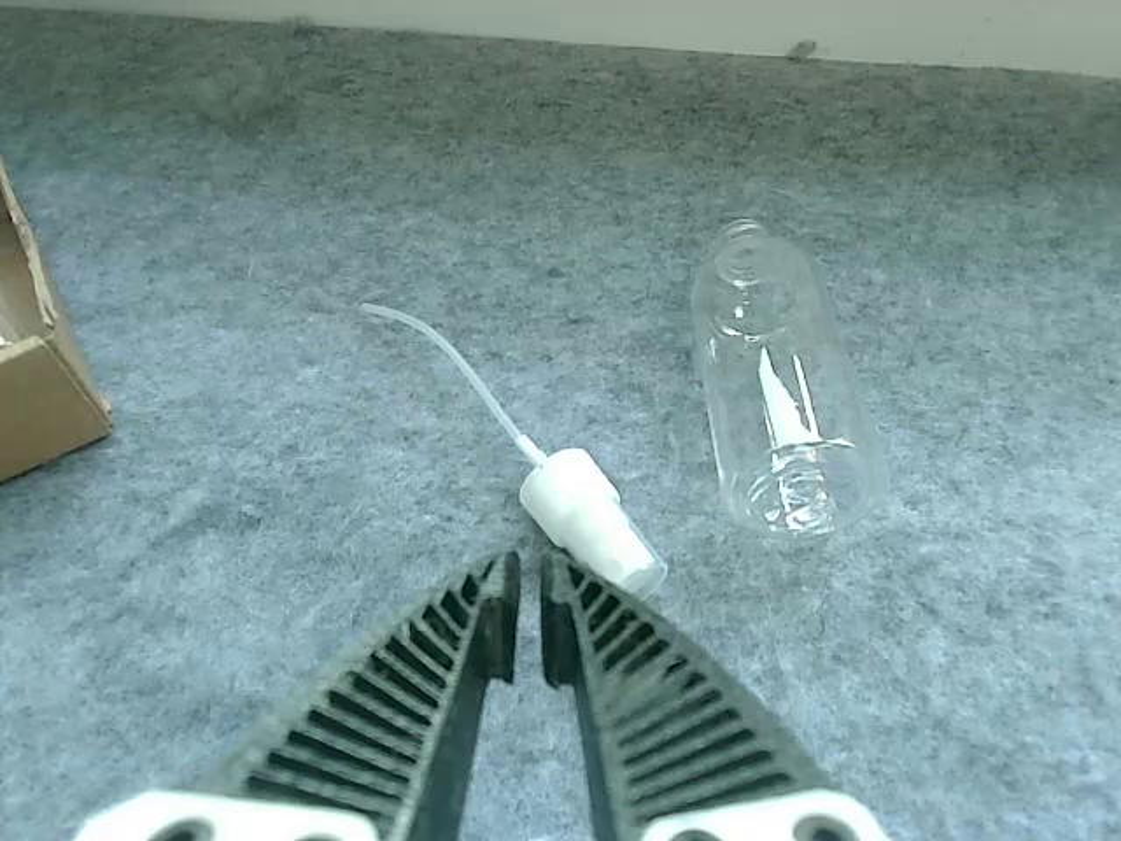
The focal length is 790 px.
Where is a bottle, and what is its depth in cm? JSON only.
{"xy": [799, 465], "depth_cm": 23.3}
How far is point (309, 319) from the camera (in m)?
0.279
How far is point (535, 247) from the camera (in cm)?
30.3
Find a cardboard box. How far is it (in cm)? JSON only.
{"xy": [53, 407], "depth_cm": 22.8}
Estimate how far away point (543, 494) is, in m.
0.208
